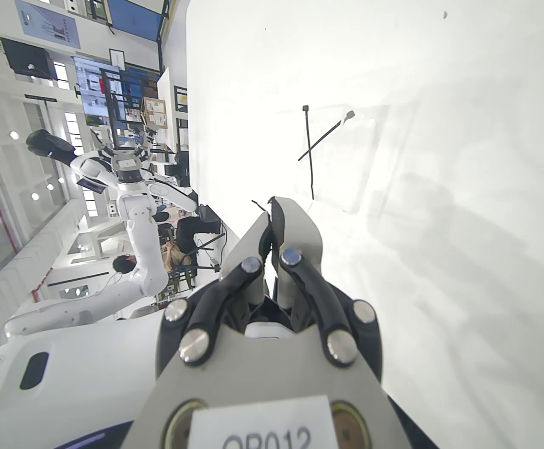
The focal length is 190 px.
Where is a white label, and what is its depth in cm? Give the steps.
Position in the image: (301, 423)
Endpoints: (191, 422), (332, 422)
Apparent span = 332 - 191 = 141 px
Real span ≈ 3.2 cm
Distance from the camera = focal length · real span / apparent span = 190 · 3.2 / 141 = 4.3 cm
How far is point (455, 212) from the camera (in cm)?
12.6
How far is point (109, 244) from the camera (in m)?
4.652
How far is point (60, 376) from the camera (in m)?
0.320
